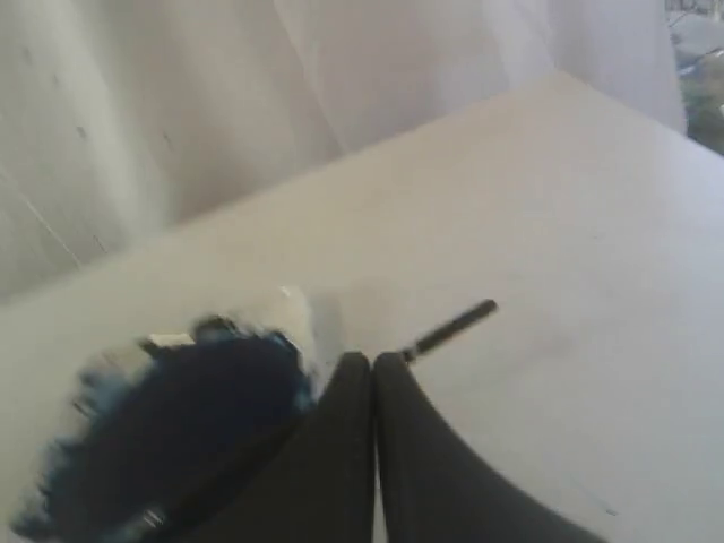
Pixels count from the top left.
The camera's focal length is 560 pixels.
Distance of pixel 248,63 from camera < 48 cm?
no

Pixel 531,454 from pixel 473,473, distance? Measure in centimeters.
approximately 25.1 cm

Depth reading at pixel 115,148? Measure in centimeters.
approximately 78.4 cm

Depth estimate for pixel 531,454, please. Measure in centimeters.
approximately 29.8 cm

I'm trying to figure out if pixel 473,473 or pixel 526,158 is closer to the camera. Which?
pixel 473,473

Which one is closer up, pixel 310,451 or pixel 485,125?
pixel 310,451

